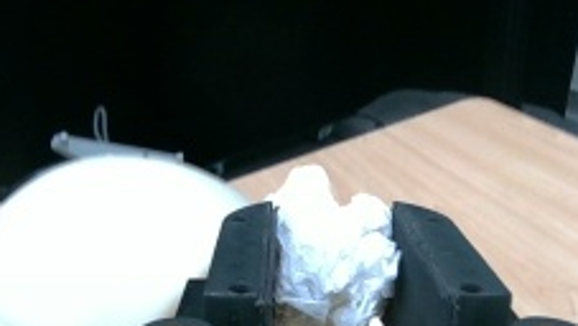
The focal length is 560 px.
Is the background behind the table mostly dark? Yes, the area behind the table is mostly black.
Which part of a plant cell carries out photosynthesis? The chloroplast
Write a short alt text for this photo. A black gripper holds a crumpled white wad above a wooden surface.
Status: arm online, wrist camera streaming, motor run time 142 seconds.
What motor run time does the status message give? The motor run time is 142 seconds.
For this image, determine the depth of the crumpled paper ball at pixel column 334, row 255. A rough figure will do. ~4 inches
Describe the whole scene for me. Two black gripper jaws hold a crumpled white item in the foreground. A smooth, rounded white object is on the left, and a light wood surface stretches away to the right. The background is mostly very dark.
